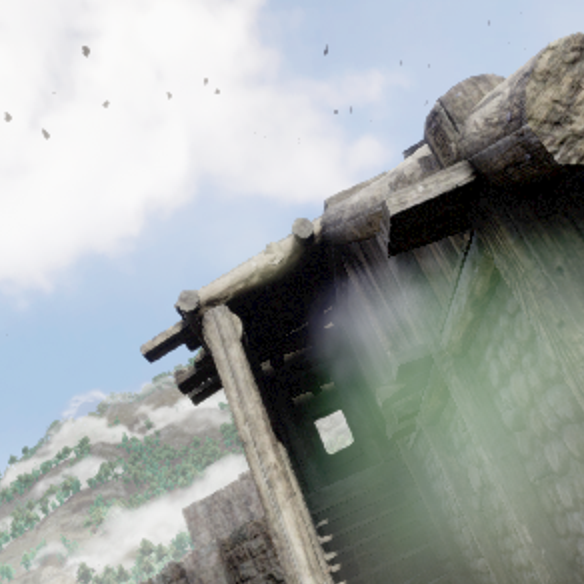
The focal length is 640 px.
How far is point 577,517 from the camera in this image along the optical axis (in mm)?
4038

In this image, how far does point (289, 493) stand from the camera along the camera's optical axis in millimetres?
7630

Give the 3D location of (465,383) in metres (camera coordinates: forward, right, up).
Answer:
(5.24, 1.43, -0.75)

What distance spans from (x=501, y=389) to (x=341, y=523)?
7880 mm

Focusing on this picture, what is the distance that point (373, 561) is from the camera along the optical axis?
449 inches

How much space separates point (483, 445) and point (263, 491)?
3.35 m

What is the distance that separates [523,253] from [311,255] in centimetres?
607

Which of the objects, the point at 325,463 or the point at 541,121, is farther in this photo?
the point at 325,463

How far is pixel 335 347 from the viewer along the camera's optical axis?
42.4 ft

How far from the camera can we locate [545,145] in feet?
8.36

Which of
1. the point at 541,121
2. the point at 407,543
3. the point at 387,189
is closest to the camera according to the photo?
the point at 541,121

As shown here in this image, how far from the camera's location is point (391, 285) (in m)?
7.11

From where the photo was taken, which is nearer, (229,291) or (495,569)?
(495,569)

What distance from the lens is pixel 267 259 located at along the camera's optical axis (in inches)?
352

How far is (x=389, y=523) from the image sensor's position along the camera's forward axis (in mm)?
11646

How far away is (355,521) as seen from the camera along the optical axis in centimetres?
1171

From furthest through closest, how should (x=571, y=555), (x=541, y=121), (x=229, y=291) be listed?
(x=229, y=291), (x=571, y=555), (x=541, y=121)

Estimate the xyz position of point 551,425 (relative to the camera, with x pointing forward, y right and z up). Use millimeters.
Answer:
(3920, 1601, -817)

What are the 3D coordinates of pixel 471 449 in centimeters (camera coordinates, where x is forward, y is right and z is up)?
(639, 180, -157)

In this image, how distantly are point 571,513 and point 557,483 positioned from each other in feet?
0.64

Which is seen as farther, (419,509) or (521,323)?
(419,509)

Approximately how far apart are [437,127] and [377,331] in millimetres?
4859

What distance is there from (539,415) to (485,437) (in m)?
1.09
